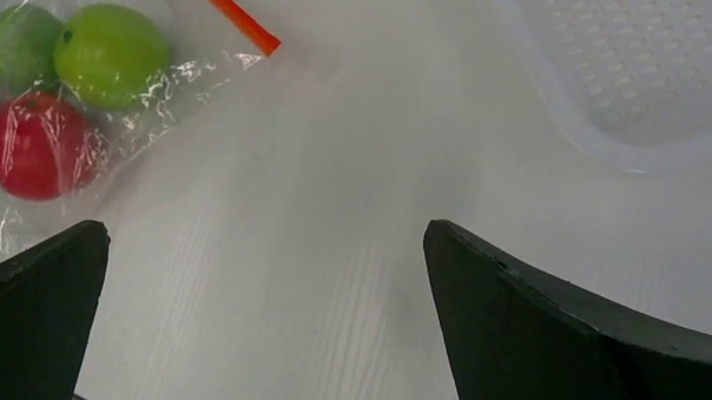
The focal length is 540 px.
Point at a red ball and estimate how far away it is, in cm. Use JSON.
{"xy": [39, 144], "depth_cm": 38.1}
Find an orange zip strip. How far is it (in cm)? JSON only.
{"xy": [267, 42], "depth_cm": 40.4}
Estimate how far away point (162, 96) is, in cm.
43.3
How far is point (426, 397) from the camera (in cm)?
32.0
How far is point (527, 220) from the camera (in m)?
0.323
